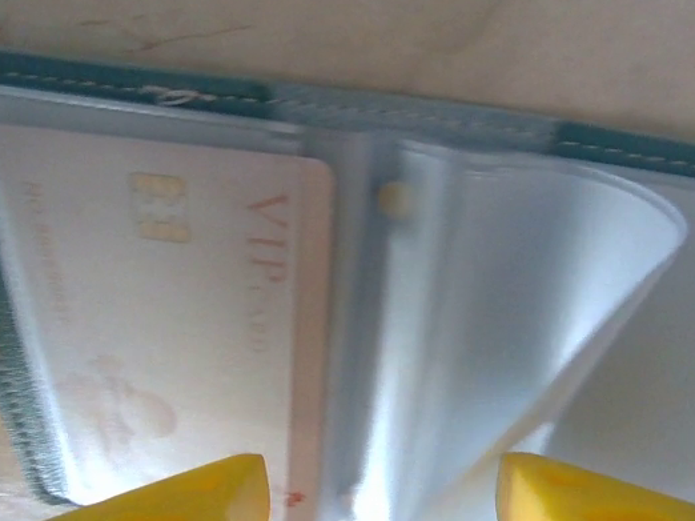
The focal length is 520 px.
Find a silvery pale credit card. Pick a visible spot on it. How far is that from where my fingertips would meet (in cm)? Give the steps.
Where the fingertips would meet: pixel (381, 480), depth ≈ 9.3 cm
Silvery pale credit card: pixel (164, 264), depth ≈ 8.6 cm
Ahead = object depth - fingertip depth = 8.6 - 9.3 = -0.7 cm
Right of the fingertips ≈ -3.6 cm
Down from the fingertips ≈ -3.8 cm
Total distance = sqrt(ahead^2 + right^2 + down^2) = sqrt((-0.7)^2 + (-3.6)^2 + (-3.8)^2) = 5.3 cm
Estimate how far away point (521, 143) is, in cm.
8.0
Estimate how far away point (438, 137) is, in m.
0.080
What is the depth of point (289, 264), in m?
0.085
